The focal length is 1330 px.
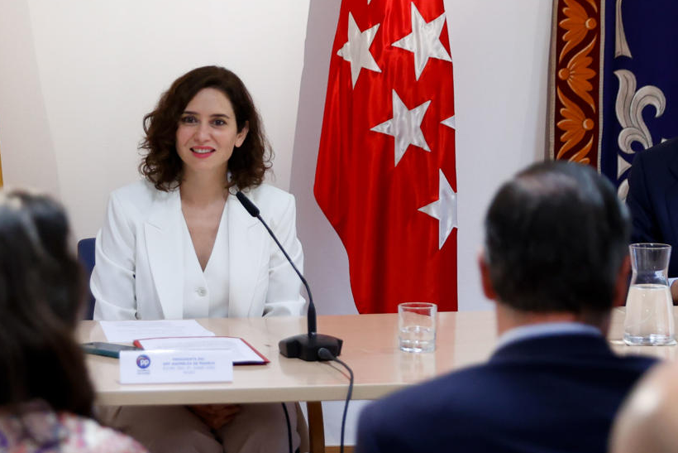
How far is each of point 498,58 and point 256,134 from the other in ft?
3.59

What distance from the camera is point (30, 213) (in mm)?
1441

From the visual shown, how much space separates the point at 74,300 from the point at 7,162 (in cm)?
274

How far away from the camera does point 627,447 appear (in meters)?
0.90

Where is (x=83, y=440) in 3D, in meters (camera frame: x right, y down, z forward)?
(-0.27, 0.23, 1.41)

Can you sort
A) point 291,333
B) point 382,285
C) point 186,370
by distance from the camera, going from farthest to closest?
point 382,285 > point 291,333 > point 186,370

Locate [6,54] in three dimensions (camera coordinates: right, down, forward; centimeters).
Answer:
(-104, -54, 408)

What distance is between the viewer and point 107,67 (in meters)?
4.13

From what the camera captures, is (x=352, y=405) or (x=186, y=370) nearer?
(x=186, y=370)

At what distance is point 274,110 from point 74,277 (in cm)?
279

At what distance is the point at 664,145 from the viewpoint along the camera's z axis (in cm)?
371

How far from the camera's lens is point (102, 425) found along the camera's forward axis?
4.93 ft

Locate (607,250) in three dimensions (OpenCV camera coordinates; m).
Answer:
(0.33, 0.03, 1.66)

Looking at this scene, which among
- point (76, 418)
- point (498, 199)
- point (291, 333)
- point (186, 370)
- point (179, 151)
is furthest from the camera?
point (179, 151)

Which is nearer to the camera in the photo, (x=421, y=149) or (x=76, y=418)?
(x=76, y=418)

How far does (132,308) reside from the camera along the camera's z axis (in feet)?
11.1

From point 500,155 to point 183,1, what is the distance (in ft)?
3.81

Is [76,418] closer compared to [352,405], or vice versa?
[76,418]

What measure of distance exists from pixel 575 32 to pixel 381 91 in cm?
72

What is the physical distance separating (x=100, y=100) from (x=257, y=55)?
521 millimetres

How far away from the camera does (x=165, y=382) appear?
2.46 meters

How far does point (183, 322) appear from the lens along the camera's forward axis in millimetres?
3042

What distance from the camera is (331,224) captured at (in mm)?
4181
